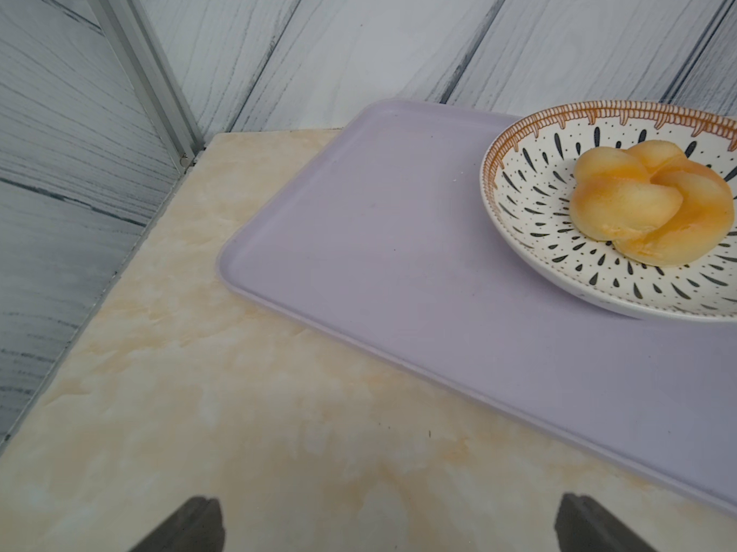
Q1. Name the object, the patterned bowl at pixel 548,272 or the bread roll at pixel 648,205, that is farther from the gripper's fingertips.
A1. bread roll

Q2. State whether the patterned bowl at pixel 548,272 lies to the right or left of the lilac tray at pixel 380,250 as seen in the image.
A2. right

